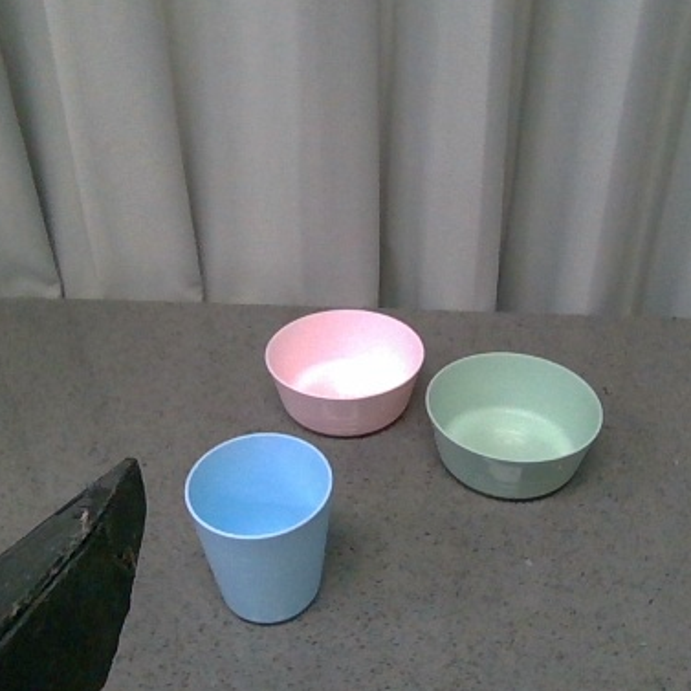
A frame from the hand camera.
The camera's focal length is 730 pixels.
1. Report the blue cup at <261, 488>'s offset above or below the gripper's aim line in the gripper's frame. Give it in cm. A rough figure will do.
Down 23 centimetres.
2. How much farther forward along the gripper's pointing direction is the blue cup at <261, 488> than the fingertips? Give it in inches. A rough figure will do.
10 inches.
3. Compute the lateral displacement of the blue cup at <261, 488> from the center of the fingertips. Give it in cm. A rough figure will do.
Left 7 centimetres.
